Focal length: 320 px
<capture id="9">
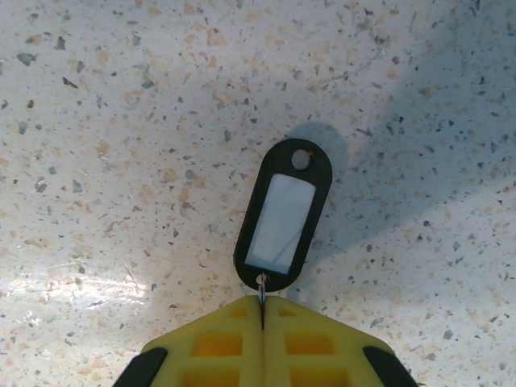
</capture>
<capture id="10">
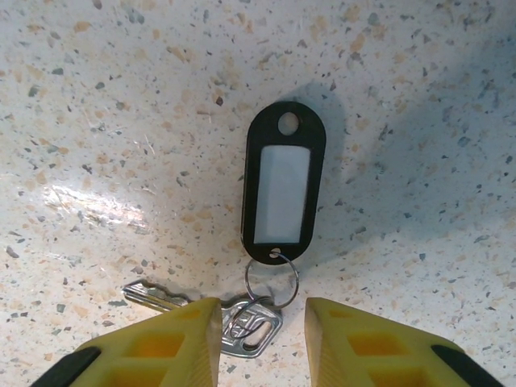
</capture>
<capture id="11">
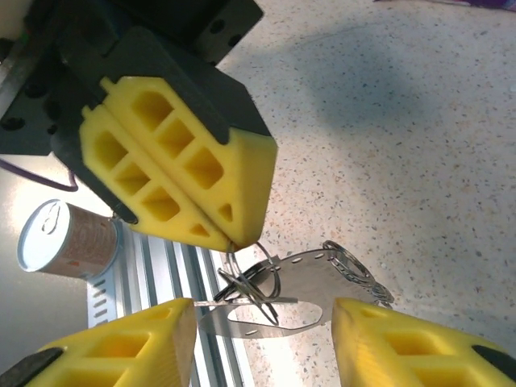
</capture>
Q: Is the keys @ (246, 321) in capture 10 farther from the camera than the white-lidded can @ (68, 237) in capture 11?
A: no
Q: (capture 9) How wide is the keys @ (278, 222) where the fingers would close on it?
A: about 0.02 m
